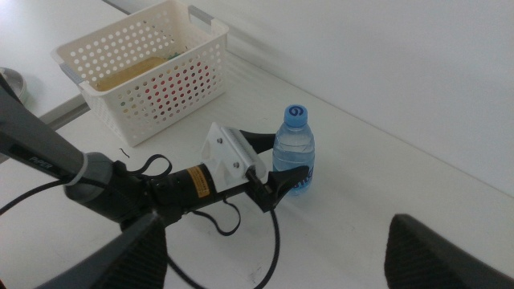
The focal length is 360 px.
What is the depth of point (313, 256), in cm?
51.8
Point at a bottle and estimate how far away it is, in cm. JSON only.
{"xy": [293, 147], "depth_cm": 50.6}
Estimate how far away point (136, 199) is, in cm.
39.5
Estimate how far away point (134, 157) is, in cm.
64.8
